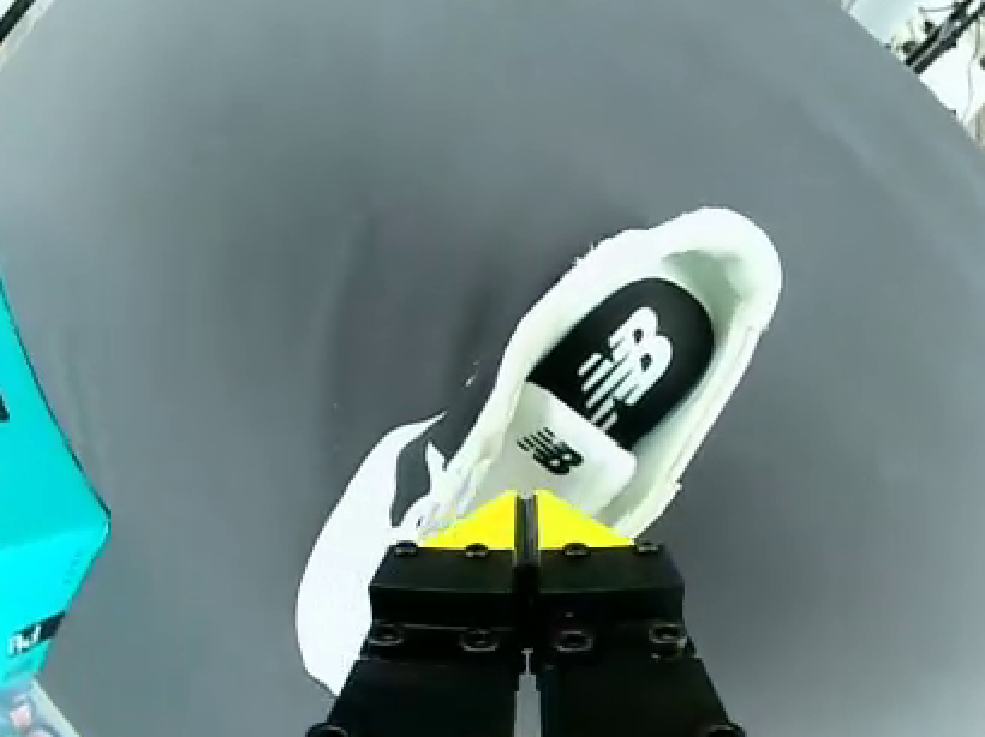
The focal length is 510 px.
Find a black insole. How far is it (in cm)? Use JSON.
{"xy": [625, 366], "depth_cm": 22.6}
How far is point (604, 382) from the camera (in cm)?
22.5
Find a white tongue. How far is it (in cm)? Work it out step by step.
Pixel: (558, 454)
Endpoints: (509, 436), (625, 483)
Size in pixels = sqrt((625 - 509)**2 + (483 - 436)**2) = 125 px
Real size ~ 4.3 cm
Depth = focal length * real size / size in pixels = 510 * 4.3 / 125 = 17.5 cm
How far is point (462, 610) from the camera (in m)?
0.07
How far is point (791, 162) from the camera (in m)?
0.29
